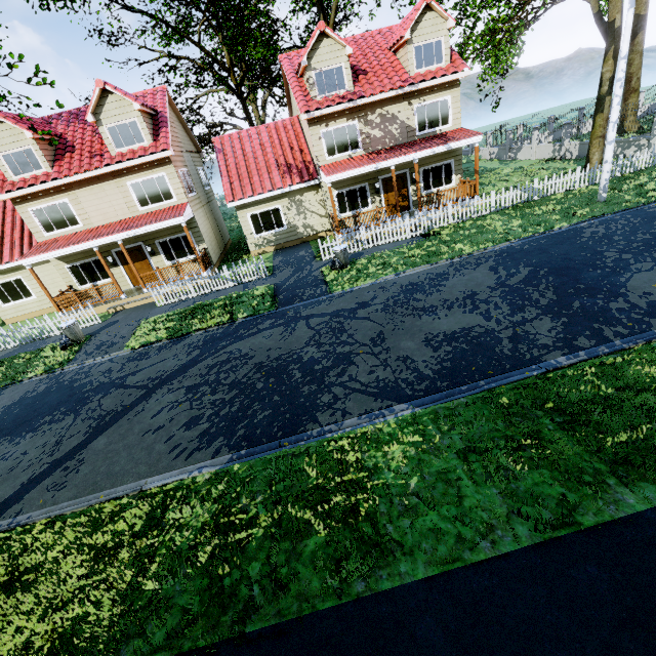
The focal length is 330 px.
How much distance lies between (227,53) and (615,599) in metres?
39.8

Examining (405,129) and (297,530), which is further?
(405,129)

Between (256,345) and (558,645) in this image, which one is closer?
(558,645)

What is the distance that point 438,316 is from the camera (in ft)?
31.0

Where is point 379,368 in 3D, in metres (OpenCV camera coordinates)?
(1.26, 0.99, 8.00)

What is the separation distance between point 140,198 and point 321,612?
1901 centimetres

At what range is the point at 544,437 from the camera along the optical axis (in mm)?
5320

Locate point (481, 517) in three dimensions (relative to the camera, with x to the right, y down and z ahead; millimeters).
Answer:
(2093, 2583, 4480)

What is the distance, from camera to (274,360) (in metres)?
9.45

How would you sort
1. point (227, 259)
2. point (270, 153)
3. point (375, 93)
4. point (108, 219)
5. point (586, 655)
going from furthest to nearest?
point (227, 259)
point (270, 153)
point (108, 219)
point (375, 93)
point (586, 655)

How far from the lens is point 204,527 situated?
5.36 meters

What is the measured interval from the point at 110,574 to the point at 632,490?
7.56m

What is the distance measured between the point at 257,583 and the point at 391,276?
10.6 m

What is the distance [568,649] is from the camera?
3.23m

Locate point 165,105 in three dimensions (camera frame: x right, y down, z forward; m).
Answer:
(-8.54, -11.71, 17.23)

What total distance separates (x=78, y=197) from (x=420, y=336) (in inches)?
715

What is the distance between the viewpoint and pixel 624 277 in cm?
894

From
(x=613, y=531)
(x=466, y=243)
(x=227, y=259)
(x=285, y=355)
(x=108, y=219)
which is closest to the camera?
(x=613, y=531)

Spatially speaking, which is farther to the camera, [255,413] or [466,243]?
[466,243]

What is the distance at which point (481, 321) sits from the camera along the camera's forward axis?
28.6ft

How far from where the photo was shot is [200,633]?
3.96 meters

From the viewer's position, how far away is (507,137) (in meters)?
29.4

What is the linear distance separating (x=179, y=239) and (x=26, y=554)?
15.4 metres
